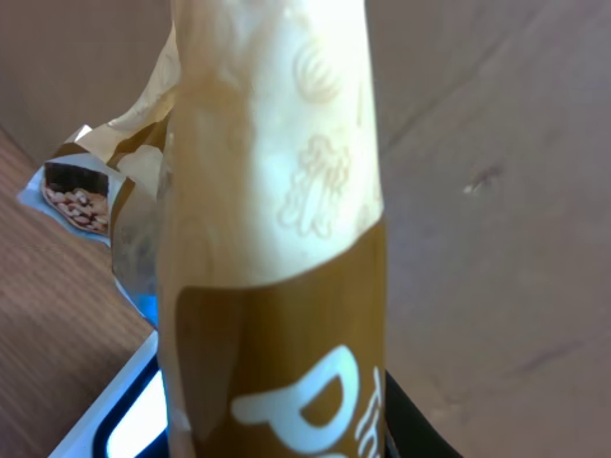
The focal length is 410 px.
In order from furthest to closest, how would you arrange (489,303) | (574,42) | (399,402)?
(489,303), (574,42), (399,402)

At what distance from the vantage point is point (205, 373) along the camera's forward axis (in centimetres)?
5.9

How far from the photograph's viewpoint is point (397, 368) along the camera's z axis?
264mm

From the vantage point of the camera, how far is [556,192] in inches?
7.77

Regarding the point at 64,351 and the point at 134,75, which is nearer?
the point at 64,351

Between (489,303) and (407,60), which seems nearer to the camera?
(407,60)

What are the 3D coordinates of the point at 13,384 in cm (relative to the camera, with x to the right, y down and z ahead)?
(-15.9, 8.5, 22.3)

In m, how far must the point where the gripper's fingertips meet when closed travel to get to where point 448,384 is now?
0.192

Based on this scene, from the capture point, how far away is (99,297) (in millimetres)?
288

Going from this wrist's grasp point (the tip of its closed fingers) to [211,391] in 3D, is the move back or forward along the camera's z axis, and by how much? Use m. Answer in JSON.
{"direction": "back", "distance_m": 0.036}

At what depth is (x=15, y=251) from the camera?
10.63 inches

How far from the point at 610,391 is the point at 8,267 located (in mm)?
359

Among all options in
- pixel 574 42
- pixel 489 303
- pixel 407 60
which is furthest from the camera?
pixel 489 303

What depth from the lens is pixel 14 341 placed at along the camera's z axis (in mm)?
236

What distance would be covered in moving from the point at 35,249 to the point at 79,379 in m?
0.097

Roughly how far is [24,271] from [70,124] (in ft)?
0.386

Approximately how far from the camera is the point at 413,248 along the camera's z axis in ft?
0.770

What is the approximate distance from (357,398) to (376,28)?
19.2 centimetres

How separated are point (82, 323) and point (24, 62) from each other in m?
0.206

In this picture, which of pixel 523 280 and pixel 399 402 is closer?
pixel 399 402

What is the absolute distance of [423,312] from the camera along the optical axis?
0.245 m

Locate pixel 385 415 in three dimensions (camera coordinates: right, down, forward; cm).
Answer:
(1.3, 3.0, 6.5)

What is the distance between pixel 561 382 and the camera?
0.742 feet

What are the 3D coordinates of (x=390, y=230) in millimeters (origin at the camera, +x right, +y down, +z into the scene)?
(48, 1, 237)

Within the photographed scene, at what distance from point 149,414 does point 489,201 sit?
193 mm

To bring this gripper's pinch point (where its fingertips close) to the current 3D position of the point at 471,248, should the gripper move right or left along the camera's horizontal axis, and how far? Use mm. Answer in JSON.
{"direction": "right", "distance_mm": 90}

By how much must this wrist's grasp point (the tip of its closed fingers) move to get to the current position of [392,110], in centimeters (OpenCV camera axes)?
(4.6, -9.7, 12.0)
